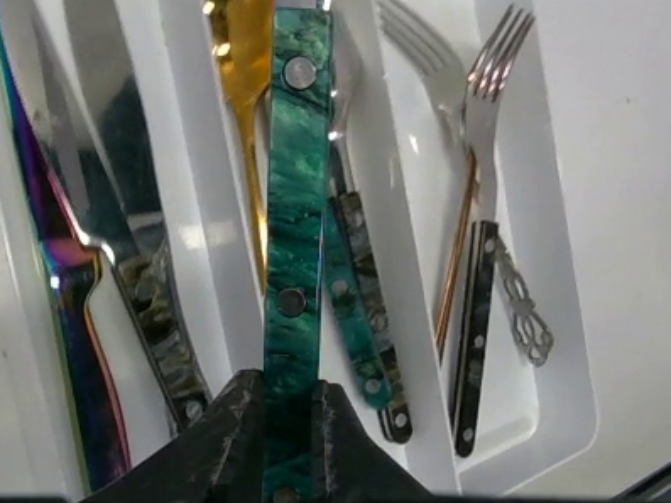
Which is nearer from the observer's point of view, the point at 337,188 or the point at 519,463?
the point at 337,188

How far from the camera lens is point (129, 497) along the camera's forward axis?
0.250 ft

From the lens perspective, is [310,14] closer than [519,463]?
Yes

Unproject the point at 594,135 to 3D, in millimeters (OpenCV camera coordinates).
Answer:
(161, -71, 427)

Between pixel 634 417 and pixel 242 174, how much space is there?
0.31 m

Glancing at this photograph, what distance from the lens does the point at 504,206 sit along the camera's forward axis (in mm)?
367

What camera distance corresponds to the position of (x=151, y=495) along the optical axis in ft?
0.25

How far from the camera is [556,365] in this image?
0.35m

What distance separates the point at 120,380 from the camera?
22.9 cm

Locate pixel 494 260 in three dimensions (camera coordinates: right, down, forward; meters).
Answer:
(0.077, 0.005, 0.326)

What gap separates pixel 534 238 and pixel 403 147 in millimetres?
92

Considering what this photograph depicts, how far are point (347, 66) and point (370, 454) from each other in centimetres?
23.0

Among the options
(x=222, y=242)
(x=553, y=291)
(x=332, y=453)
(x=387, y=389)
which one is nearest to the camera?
(x=332, y=453)

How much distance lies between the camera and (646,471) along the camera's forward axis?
1.396 ft

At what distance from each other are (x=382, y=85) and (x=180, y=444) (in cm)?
22.3

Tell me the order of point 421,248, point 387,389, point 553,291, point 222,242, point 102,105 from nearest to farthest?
point 102,105
point 222,242
point 387,389
point 421,248
point 553,291

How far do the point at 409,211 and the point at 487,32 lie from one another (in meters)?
0.13

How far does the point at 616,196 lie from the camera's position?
0.43 metres

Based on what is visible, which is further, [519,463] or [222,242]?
[519,463]

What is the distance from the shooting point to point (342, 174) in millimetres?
289

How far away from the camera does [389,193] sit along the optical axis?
0.30 m

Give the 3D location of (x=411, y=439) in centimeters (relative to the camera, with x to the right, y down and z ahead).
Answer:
(3.5, 8.7, 30.2)

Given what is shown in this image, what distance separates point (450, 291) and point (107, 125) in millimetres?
171
